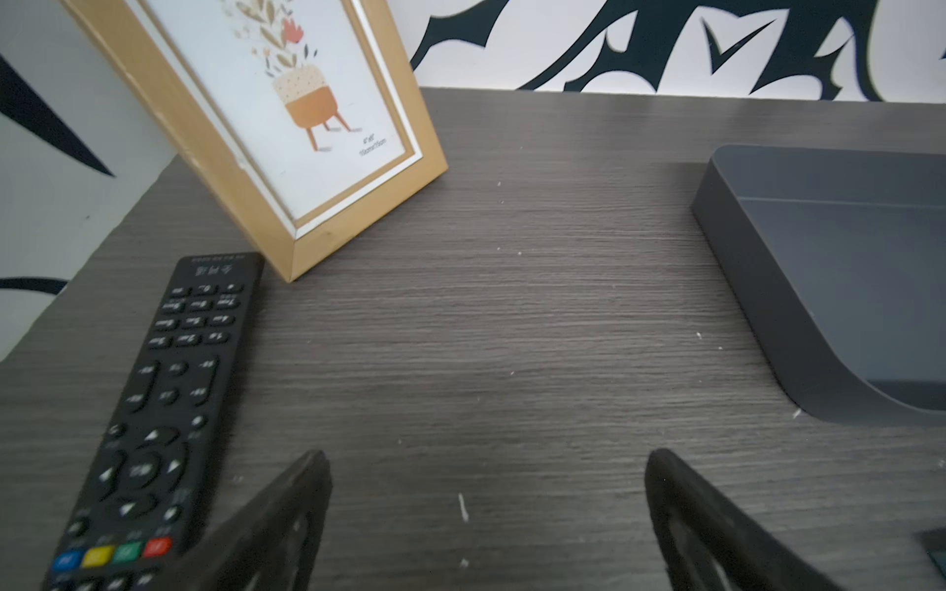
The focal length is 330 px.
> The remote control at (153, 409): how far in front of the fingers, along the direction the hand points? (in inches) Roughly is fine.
~2 in.
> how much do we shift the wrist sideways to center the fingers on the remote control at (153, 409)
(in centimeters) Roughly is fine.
Left 15 cm.
